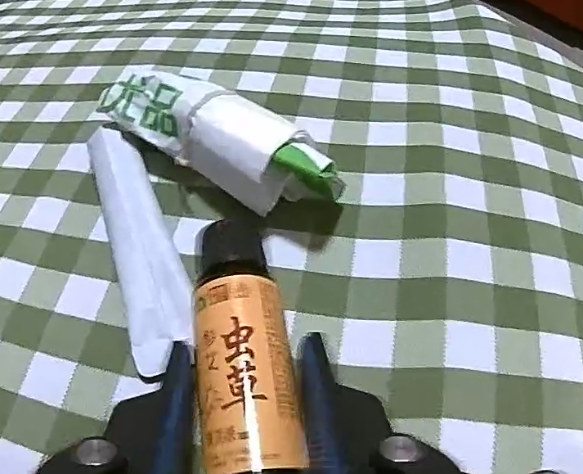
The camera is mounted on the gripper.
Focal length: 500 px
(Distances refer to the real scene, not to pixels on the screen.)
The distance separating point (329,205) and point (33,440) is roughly 11.8 cm.
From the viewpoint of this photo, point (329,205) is 16.8 cm away.
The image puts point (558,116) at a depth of 20.0 cm.
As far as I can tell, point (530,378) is 12.3 cm from the camera.
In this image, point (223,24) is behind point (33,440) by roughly 13.8 cm.
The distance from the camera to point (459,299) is 13.9 cm.
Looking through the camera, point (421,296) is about 14.2 cm away.
